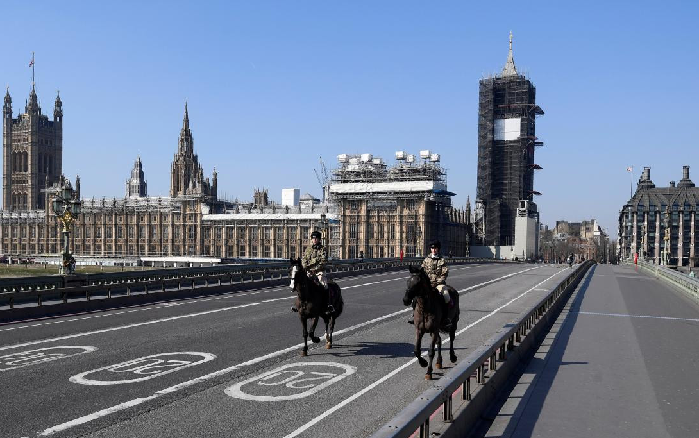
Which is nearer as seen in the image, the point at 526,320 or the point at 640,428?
the point at 640,428

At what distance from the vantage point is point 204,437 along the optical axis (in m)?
7.89

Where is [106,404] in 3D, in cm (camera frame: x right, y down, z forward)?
(-377, 289, 937)

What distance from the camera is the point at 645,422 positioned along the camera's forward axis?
340 inches

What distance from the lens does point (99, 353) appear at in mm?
13498

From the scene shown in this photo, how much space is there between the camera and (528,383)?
36.3 ft

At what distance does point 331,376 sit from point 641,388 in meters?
5.56

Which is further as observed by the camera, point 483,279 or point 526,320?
point 483,279

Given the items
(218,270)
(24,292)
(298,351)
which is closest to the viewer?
(298,351)

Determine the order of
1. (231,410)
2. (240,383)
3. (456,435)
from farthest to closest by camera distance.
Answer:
(240,383), (231,410), (456,435)

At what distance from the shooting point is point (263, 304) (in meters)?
24.5

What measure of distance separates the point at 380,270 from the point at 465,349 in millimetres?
38991

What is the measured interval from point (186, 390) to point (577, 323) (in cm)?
1359

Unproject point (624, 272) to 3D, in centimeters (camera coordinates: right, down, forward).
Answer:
(2792, 543, 6151)

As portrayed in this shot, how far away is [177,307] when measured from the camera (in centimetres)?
2369

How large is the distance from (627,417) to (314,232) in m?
7.40

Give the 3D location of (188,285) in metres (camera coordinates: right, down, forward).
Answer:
(-8.41, 3.47, 31.64)

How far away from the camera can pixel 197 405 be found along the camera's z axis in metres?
9.39

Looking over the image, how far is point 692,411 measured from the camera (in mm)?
9318

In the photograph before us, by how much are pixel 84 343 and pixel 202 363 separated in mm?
4147

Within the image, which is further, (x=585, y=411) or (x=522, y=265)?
(x=522, y=265)

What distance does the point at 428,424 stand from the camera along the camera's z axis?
22.4ft

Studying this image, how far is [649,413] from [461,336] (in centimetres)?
816
